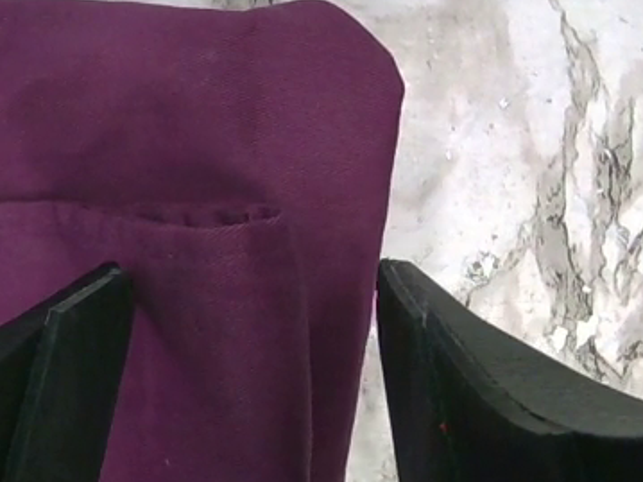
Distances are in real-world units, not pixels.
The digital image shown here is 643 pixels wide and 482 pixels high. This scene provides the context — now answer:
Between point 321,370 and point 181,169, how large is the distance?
58 millimetres

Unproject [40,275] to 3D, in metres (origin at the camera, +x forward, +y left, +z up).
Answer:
(0.175, 0.071, -0.009)

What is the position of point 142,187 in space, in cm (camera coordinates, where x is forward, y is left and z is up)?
(16.6, 4.3, 1.3)

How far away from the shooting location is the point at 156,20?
0.163m

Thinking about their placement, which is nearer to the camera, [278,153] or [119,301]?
[119,301]

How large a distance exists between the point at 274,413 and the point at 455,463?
0.242ft

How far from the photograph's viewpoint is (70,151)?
165 mm

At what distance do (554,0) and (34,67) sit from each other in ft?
0.625

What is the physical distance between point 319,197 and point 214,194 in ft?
0.081

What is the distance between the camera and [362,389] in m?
0.252

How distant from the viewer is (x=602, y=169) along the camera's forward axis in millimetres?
264

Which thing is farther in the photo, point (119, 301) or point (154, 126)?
point (154, 126)

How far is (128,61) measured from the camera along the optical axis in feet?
0.518

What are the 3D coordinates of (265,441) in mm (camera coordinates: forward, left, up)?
(158, 12, -44)

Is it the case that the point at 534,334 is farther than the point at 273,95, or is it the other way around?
the point at 534,334

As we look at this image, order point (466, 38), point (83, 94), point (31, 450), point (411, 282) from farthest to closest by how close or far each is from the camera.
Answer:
point (466, 38) > point (83, 94) > point (411, 282) > point (31, 450)

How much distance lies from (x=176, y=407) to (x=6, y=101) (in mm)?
81

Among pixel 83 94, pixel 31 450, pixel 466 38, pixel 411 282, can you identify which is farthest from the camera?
pixel 466 38

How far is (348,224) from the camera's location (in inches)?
6.53

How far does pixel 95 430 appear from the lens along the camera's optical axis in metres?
0.121

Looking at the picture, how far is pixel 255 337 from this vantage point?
0.151 metres

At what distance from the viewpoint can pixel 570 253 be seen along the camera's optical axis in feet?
0.864

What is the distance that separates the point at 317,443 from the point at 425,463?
2.81 inches
